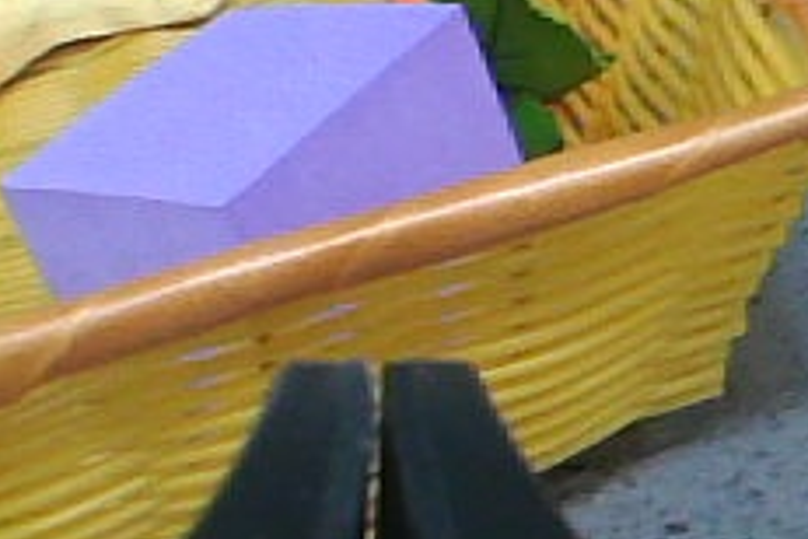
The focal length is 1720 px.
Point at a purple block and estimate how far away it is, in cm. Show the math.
Pixel: (295, 117)
Edge pixels: (5, 197), (481, 57)
Span in the image = √((481 - 5)² + (197 - 57)²) = 496 px
Real span ≈ 8.0 cm
Distance = focal length × real span / span in the image = 1720 × 8.0 / 496 = 27.7 cm
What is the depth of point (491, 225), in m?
0.21
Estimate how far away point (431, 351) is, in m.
0.23
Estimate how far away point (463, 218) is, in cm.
20.9
